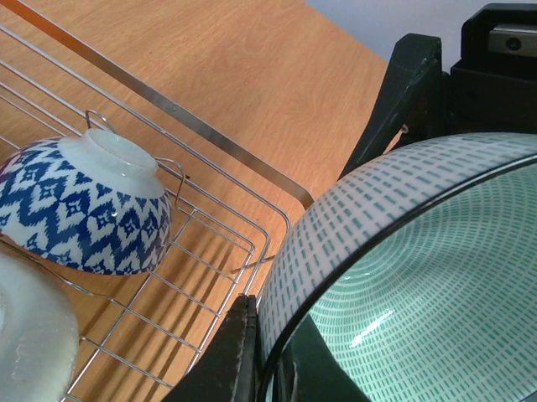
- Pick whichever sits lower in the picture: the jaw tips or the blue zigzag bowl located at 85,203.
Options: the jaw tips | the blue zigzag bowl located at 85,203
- the jaw tips
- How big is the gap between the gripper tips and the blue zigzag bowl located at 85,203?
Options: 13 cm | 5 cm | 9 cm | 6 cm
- 13 cm
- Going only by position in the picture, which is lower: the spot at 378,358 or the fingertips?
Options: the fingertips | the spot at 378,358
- the spot at 378,358
